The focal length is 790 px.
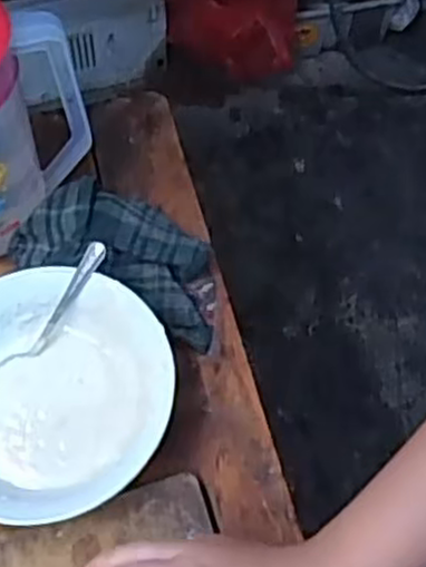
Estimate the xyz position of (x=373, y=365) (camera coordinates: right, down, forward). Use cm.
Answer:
(28.2, 14.2, 144.6)

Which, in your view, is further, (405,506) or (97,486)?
(97,486)

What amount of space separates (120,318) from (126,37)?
1.211 meters

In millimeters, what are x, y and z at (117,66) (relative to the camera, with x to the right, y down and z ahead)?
(-218, -498, 1752)

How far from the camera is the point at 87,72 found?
5.699ft

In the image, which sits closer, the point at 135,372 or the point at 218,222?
the point at 135,372

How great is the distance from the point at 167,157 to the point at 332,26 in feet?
3.907

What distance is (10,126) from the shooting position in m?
0.628

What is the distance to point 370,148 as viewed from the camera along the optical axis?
1.724m

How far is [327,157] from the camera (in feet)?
5.607

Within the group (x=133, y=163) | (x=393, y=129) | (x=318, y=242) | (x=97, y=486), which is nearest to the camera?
(x=97, y=486)

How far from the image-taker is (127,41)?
66.35 inches

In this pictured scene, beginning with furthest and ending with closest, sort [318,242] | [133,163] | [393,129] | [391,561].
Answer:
[393,129] > [318,242] > [133,163] > [391,561]

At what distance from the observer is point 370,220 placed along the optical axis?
1.606 metres

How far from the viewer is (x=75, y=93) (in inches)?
23.54

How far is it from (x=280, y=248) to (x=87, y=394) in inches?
39.09

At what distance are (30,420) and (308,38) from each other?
1.422 metres

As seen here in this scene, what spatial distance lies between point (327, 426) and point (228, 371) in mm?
776

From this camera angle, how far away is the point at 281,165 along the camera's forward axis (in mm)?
1697

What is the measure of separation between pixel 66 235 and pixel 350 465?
832 millimetres

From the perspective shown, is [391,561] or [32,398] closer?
[391,561]

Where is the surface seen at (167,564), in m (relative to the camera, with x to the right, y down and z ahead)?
(-0.024, 0.144, 0.430)

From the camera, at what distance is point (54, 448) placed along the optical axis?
597mm
